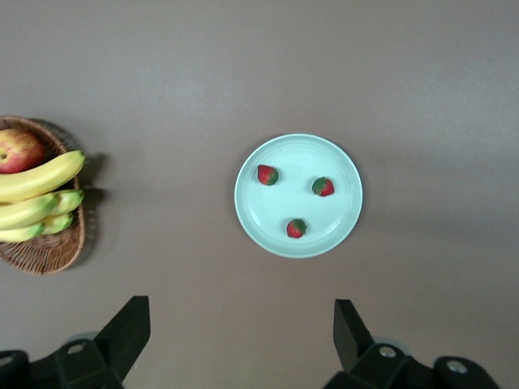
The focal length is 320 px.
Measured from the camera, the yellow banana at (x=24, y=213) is 46.4 cm away.
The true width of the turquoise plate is 20.0 cm.
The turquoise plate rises 1.9 cm from the table.
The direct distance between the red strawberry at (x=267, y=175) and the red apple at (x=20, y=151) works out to 37.9 cm.
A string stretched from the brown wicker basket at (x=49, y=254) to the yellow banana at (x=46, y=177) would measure 18.5 cm.
